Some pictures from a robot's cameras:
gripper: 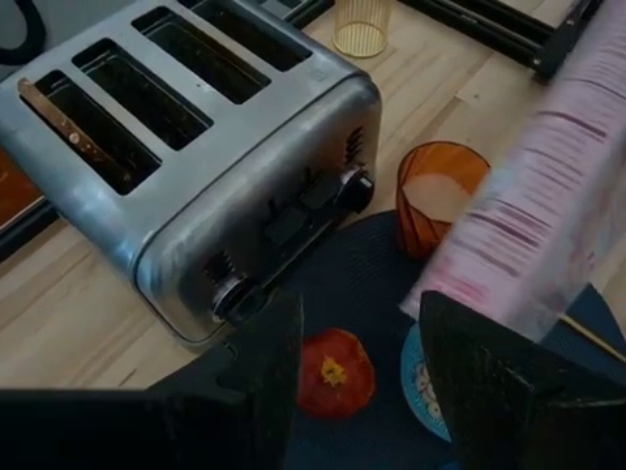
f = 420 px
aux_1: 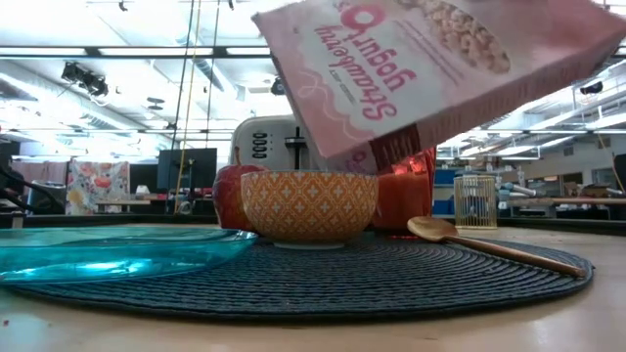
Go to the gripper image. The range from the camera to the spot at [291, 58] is 356 mm.
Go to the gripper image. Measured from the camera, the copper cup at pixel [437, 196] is 398 mm away.
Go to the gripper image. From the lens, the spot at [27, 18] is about 1772 mm away.
